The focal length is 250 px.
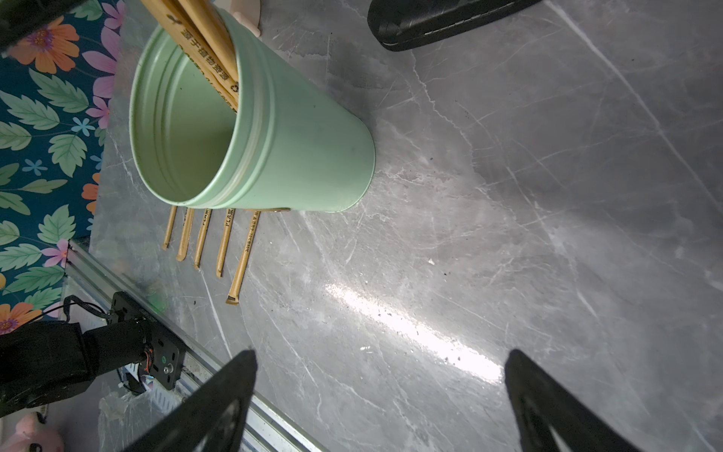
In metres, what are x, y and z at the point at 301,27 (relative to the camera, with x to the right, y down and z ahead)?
(-0.084, -0.215, 0.303)

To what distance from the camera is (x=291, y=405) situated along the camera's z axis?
30.4 centimetres

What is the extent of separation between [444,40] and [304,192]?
18.8 cm

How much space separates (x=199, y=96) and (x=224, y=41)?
0.265 feet

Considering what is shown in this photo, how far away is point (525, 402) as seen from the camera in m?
0.078

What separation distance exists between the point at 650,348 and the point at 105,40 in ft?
2.906

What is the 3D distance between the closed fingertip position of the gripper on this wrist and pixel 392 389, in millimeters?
193

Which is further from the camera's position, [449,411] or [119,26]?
[119,26]

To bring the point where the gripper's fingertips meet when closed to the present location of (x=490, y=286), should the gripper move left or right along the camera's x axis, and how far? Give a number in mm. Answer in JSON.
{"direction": "right", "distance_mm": 102}

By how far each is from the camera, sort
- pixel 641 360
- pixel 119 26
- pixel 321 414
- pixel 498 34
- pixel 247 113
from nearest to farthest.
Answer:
1. pixel 247 113
2. pixel 641 360
3. pixel 498 34
4. pixel 321 414
5. pixel 119 26

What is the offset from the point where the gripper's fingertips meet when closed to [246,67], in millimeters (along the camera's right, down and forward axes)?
(-62, -120, 28)

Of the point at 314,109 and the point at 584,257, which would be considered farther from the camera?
the point at 584,257

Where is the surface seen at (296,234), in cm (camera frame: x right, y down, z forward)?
(-8.9, 1.6, 30.3)

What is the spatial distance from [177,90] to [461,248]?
0.241 metres

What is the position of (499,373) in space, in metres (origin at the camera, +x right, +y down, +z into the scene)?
(0.109, 0.122, 0.217)

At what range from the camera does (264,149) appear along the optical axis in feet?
0.440

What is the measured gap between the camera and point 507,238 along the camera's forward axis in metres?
0.216

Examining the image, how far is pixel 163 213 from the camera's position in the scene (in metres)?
0.410

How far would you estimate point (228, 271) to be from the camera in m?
0.349

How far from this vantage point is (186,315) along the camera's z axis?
0.385m

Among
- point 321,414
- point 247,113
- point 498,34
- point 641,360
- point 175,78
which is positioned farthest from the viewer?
point 321,414

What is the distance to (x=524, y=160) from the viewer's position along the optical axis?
0.211m

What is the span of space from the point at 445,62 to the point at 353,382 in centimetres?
31.5

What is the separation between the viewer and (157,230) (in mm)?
415

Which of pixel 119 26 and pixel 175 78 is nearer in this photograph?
pixel 175 78

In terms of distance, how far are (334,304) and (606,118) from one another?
0.284m

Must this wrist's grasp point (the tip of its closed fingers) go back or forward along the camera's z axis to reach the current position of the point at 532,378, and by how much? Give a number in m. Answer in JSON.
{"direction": "back", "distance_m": 0.021}
